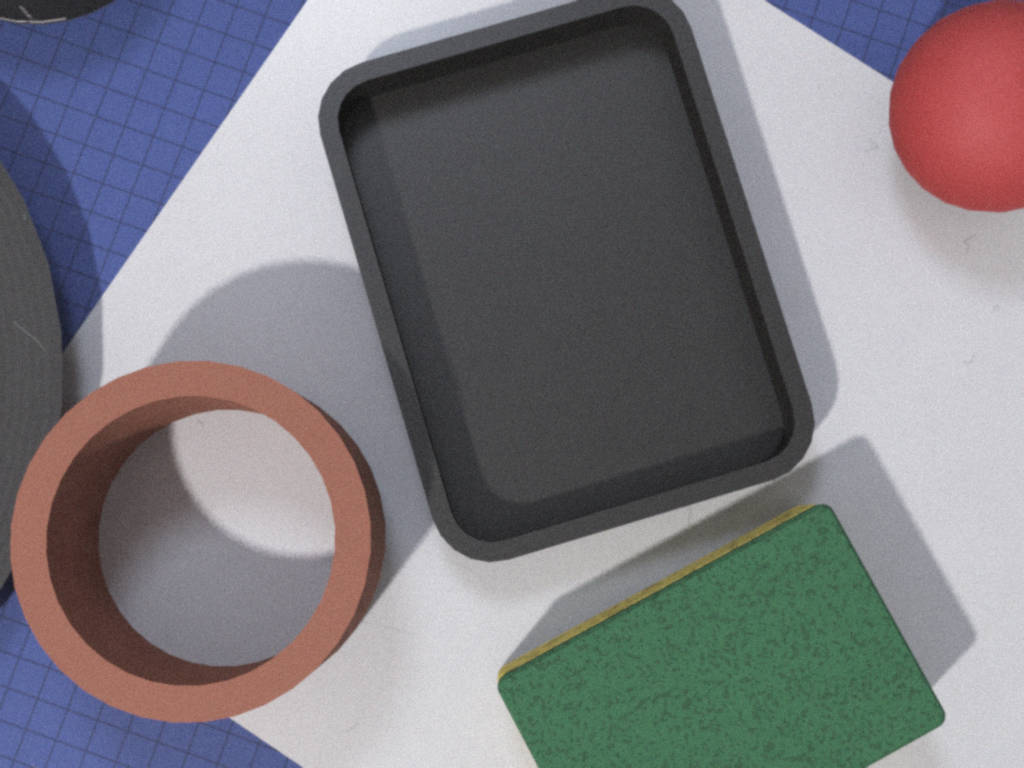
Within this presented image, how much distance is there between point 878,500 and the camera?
416 millimetres

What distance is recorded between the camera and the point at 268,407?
1.211 feet

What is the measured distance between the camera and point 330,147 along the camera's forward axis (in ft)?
1.329

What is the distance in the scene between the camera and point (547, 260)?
1.375 feet

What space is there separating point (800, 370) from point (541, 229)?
3.46 inches

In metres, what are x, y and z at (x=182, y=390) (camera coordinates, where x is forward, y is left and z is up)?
(0.369, 0.088, -0.002)

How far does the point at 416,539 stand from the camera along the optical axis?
16.29 inches

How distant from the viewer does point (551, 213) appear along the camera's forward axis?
0.421m

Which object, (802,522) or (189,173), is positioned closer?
(802,522)

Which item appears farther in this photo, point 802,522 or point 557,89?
point 557,89

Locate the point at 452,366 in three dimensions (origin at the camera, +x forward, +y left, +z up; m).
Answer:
(0.416, 0.018, 0.005)

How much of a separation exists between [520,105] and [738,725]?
19.3 centimetres

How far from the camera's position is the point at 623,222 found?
0.420 meters

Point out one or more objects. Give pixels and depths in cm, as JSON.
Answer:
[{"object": "tray", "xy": [564, 275], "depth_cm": 41.9}]

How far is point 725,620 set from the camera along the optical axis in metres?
0.382

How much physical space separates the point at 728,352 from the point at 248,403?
14.4cm

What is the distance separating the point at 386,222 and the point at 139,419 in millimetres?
94
